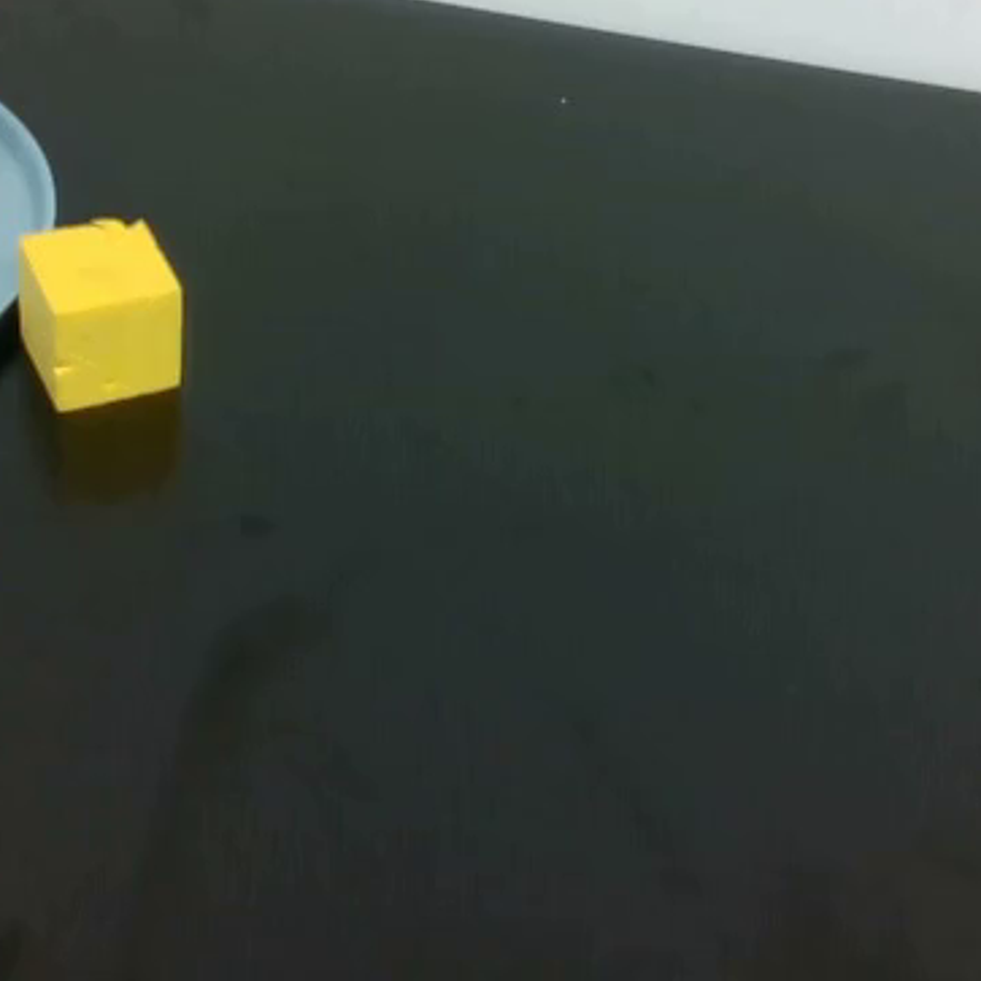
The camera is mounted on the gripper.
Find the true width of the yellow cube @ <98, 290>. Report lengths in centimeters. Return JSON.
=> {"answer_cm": 4}
